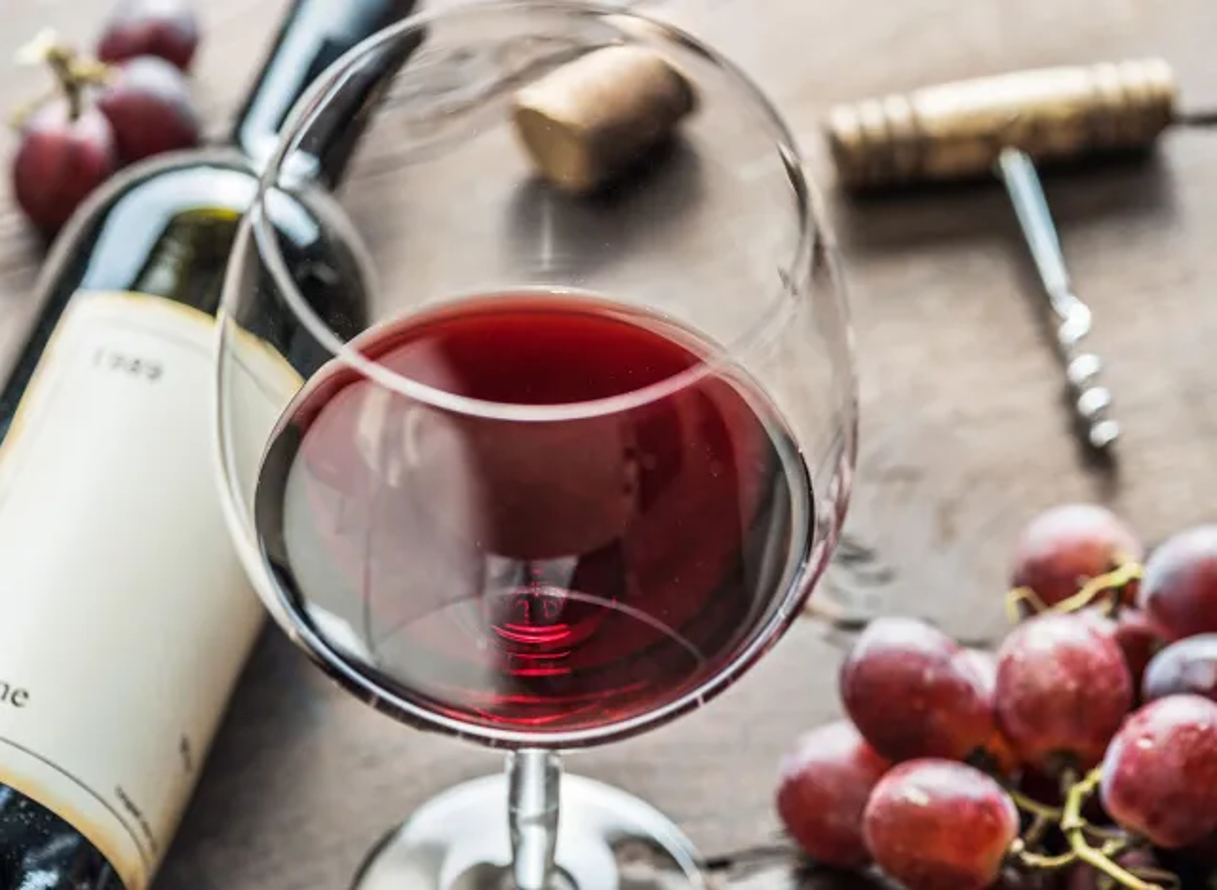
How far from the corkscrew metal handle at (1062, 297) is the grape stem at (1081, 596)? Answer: About 11.9 cm, straight-line.
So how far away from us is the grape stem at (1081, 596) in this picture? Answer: That's 58.3 cm.
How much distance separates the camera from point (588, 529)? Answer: That's 48.6 cm.
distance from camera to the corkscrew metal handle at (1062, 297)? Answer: I'd say 67.7 cm.
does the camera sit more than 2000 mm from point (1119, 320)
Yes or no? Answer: No.
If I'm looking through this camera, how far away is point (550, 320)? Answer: Around 53.3 cm.
